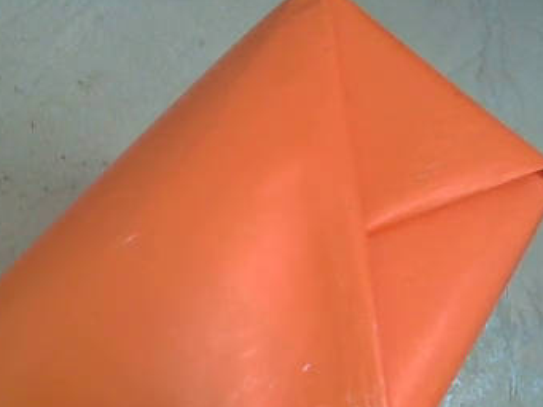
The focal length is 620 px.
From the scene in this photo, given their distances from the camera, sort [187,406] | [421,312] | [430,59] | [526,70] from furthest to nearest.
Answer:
[526,70] > [430,59] > [421,312] > [187,406]

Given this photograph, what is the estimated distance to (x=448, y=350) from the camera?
11.3 cm

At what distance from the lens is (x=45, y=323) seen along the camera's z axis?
85mm

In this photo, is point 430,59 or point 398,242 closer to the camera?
point 398,242

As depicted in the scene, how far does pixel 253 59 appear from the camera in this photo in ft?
0.378

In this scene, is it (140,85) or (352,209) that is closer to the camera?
(352,209)

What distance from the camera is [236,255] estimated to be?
9.6 cm

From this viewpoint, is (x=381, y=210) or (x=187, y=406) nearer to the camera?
(x=187, y=406)

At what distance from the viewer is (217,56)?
0.291 m

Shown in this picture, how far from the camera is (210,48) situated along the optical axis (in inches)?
11.47

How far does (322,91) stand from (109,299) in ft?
0.179

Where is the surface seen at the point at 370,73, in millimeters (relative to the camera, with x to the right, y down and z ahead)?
(19, -25, 122)

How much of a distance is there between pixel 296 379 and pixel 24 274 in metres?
0.044

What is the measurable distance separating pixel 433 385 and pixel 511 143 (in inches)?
2.08

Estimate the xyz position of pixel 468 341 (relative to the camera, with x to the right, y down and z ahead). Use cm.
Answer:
(3.9, 2.7, 12.1)

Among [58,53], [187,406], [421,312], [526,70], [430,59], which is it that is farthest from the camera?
[526,70]

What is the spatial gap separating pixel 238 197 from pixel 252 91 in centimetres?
2.2

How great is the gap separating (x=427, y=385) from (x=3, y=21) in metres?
0.225

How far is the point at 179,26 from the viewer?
28.7cm

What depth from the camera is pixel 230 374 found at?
0.092 metres

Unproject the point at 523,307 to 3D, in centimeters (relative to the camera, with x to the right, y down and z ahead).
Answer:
(13.3, 5.5, 32.8)

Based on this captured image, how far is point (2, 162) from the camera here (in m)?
0.237

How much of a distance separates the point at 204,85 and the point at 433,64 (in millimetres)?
263
